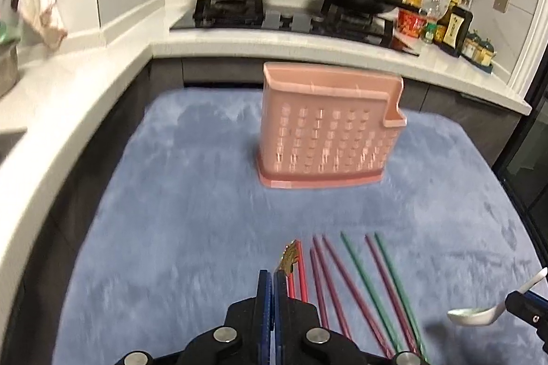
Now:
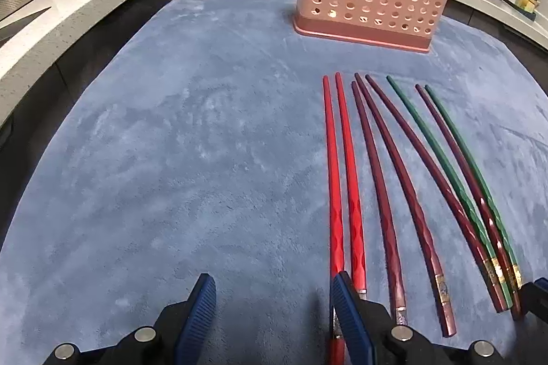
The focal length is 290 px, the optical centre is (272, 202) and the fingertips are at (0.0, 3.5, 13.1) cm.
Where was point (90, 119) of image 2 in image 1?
[97, 290]
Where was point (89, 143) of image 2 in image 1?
[104, 316]
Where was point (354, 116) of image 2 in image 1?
[311, 287]
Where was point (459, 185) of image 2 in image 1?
[393, 333]
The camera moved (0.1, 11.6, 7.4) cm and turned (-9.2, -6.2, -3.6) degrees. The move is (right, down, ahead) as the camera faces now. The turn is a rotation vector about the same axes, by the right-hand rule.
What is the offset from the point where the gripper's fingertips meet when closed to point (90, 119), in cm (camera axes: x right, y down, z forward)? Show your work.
In image 1: (97, 290)
Lens distortion: too large to triangulate
Depth ≈ 22.0 cm
Right of the camera ≈ -16.7 cm
Down from the camera ≈ -7.7 cm
From the fingertips = (right, down, depth) - fingertips = (-16.7, -7.7, 22.0) - (0.0, 3.5, 13.1) = (-16.7, -11.2, 8.9) cm
Between the fingers? no
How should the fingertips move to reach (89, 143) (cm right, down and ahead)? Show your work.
In image 1: (104, 316)
Lens distortion: too large to triangulate
Depth ≈ 20.4 cm
Right of the camera ≈ -15.3 cm
Down from the camera ≈ -4.9 cm
From the fingertips = (right, down, depth) - fingertips = (-15.3, -4.9, 20.4) - (0.0, 3.5, 13.1) = (-15.3, -8.4, 7.3) cm
Between the fingers? no
